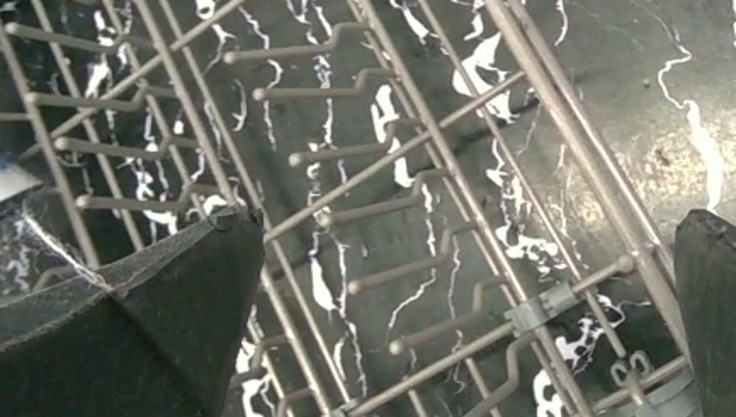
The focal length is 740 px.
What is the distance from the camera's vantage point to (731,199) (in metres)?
0.302

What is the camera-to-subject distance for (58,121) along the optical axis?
1.504 ft

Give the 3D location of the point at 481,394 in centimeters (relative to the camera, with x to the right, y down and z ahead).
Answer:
(5.5, 8.7, 35.1)

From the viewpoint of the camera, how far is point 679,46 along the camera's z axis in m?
0.312

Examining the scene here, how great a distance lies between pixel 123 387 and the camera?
0.104 metres

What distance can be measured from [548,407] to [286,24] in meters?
0.235

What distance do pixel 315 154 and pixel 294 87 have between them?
0.130 feet

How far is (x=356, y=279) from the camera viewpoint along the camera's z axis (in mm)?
375

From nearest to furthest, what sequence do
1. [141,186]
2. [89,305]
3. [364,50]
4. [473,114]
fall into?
[89,305] < [473,114] < [364,50] < [141,186]

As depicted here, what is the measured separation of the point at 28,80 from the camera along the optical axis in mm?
468

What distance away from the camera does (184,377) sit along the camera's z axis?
0.123m

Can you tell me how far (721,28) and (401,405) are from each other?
0.761 ft

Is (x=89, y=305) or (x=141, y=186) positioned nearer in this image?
(x=89, y=305)

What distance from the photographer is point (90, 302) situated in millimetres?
101

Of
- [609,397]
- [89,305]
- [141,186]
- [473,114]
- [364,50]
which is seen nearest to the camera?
[89,305]

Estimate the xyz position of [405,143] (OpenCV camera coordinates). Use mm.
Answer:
(20, -32, 368)

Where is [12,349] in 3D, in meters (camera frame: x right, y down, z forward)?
(-0.036, 0.014, 0.085)

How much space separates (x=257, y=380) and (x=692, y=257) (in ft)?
0.995

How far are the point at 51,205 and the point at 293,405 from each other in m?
0.188

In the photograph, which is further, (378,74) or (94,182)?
(94,182)

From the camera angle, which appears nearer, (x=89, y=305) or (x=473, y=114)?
(x=89, y=305)

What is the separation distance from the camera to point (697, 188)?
0.309 meters
